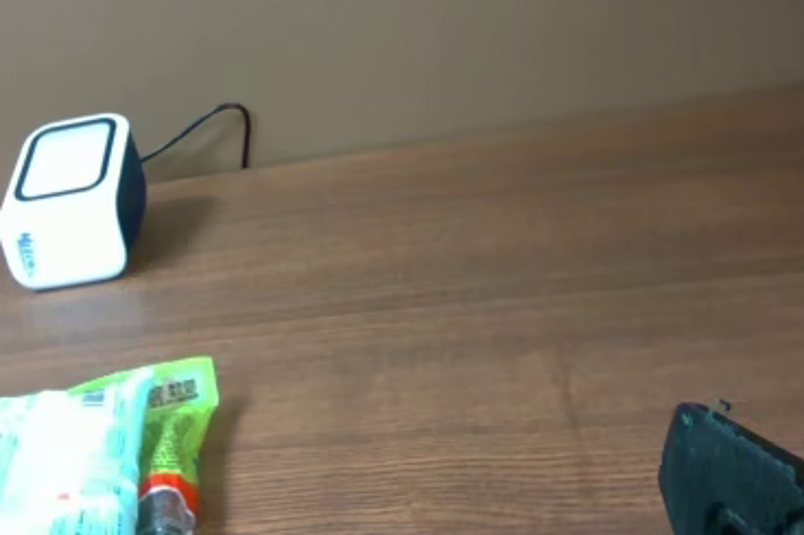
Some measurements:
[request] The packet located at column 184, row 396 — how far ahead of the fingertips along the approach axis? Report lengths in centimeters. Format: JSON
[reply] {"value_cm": 19.8}
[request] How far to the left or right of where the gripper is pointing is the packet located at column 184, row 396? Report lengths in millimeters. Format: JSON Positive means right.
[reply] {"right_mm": -68}
